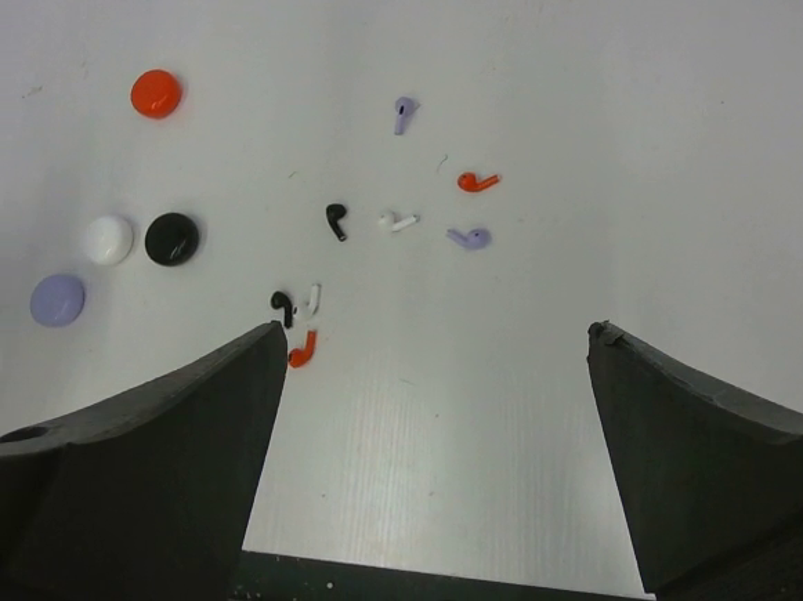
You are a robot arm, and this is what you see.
To get the black stemmed earbud at pixel (281, 301) sliding away from the orange-red round disc, which side of it do I hit, right or left, camera view?
[A] left [B] right
-> A
To list the lavender earbud at pixel (474, 239) ahead of the orange-red round disc when naming things across the image from one edge to the other, which edge, right or left, do you begin at?
[A] right [B] left
-> A
Which side edge of the image is the lavender earbud at pixel (474, 239) not nearer to than the black stemmed earbud at pixel (281, 301), left or right?
[A] left [B] right
-> A
